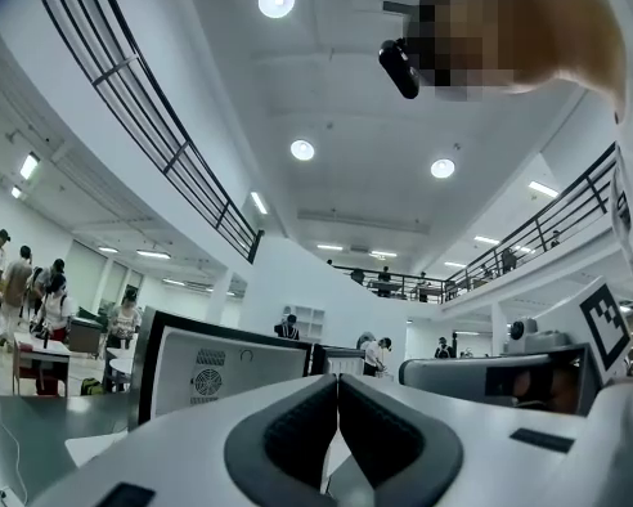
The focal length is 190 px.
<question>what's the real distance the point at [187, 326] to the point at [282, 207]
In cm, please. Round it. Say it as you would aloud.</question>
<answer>Five hundred sixty-three centimetres.</answer>
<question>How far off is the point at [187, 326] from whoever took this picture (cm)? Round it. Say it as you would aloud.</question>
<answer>Thirty-two centimetres.</answer>
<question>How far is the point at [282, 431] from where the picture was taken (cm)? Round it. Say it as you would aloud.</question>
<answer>Six centimetres.</answer>
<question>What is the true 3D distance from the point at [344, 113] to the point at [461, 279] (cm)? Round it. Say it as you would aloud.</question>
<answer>Five hundred twenty-five centimetres.</answer>
